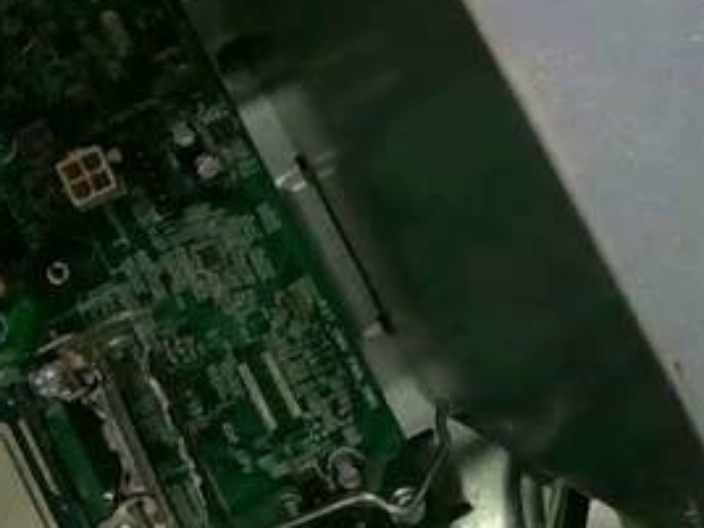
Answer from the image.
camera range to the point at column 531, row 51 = 3 inches
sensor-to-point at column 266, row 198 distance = 9 inches
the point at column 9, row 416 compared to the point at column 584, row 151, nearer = The point at column 584, row 151
